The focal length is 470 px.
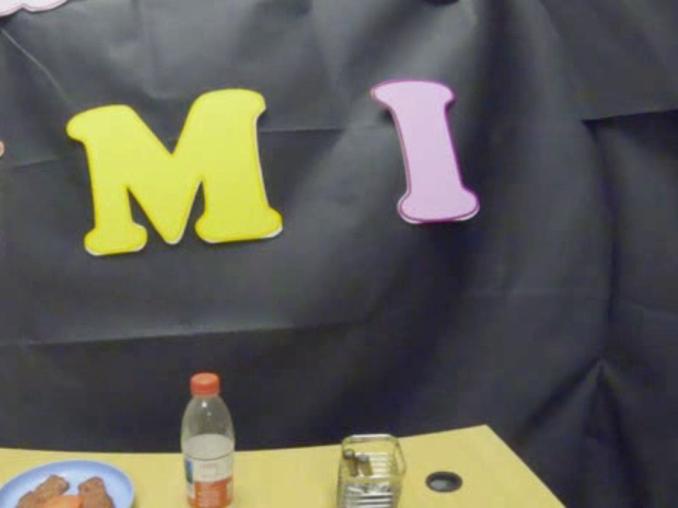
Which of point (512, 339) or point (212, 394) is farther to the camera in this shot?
point (512, 339)

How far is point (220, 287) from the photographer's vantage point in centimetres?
80.3

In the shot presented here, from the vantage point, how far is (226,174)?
802 mm

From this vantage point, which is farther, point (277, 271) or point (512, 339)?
point (512, 339)

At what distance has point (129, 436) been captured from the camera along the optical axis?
754 millimetres

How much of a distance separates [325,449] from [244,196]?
0.516m

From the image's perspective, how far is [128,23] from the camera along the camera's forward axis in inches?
29.44

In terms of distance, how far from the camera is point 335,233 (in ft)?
2.771

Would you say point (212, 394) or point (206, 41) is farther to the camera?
point (206, 41)

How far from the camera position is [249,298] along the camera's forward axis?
815 mm

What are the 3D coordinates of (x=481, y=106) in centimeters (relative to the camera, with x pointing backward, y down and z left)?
(-88.7, -34.5, -32.5)

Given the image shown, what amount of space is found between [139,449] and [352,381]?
442mm

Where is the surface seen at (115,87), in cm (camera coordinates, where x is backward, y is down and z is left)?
(-74.8, -37.2, 37.6)

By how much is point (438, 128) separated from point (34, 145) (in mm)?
768

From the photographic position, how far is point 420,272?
0.887 m

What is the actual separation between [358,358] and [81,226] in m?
0.584

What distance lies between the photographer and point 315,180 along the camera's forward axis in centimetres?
83.5

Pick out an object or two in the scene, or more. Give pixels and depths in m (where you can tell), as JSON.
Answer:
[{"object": "clear plastic bottle", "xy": [207, 449]}, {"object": "shiny metal container", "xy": [370, 482], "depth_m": 0.491}]
